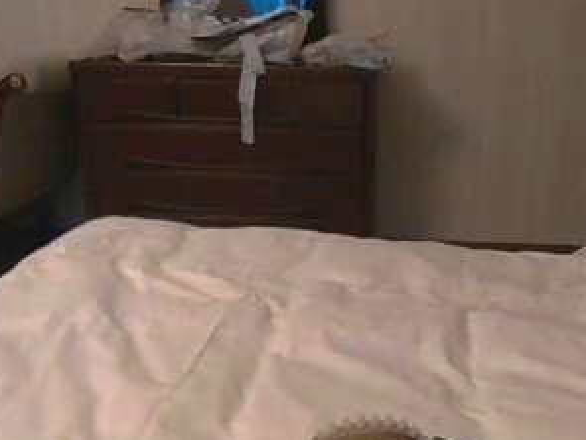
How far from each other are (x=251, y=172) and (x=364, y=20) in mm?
885

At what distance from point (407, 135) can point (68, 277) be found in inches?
94.72

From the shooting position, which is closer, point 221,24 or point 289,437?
point 289,437

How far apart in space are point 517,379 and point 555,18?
272.7 centimetres

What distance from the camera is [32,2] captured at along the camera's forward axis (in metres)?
3.616

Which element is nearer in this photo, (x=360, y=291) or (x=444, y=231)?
(x=360, y=291)

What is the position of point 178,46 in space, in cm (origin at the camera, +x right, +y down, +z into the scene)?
(-43.4, -67.3, 315.7)

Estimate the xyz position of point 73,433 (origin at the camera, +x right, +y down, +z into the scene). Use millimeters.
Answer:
(-232, 229, 841)

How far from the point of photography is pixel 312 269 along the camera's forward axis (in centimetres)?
142.4

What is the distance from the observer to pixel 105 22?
3593 mm

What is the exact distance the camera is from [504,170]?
11.520 ft

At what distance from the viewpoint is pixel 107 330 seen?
3.741 ft

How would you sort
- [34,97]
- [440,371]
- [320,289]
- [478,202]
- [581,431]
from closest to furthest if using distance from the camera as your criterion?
[581,431] < [440,371] < [320,289] < [34,97] < [478,202]

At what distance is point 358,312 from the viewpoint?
3.922 ft

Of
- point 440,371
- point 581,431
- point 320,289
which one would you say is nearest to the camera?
point 581,431

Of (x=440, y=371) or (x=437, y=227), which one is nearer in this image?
(x=440, y=371)

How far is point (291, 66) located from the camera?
10.069 feet

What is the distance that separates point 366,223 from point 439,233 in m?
0.621

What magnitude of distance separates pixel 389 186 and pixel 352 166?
0.571 metres

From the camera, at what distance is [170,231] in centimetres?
165.0

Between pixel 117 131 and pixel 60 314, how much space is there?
206.5 centimetres

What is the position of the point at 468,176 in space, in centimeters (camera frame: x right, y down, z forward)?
(81.7, -20.1, 353.9)

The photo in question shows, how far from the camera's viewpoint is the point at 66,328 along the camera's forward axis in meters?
1.148
